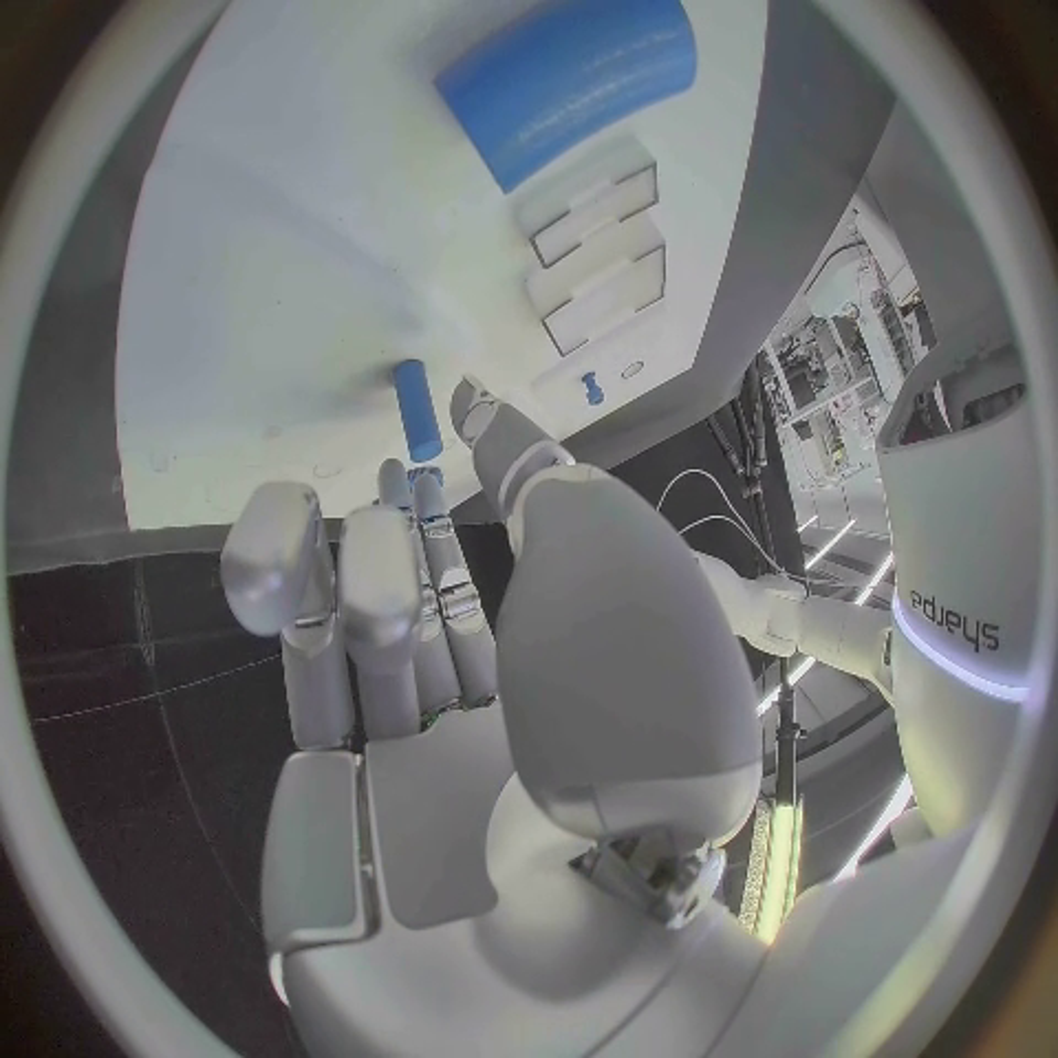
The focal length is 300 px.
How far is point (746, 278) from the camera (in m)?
0.164
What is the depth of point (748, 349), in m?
0.311
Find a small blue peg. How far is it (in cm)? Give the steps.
Location: (417, 411)
Edge pixels: (405, 360), (428, 461)
Apparent size = √((428 − 405)² + (461 − 360)²) = 104 px
Real size ≈ 4.4 cm
Depth = focal length × real size / apparent size = 300 × 4.4 / 104 = 12.7 cm
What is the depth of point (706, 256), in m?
0.134
